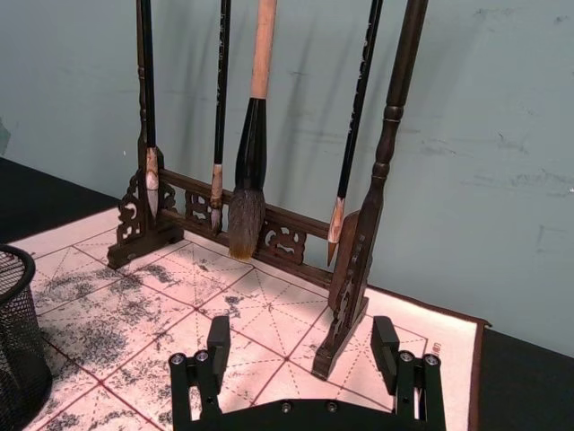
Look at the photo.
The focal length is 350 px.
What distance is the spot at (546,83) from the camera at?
29.0 cm
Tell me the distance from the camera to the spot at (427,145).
34.4 cm
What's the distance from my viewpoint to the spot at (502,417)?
25.7 cm
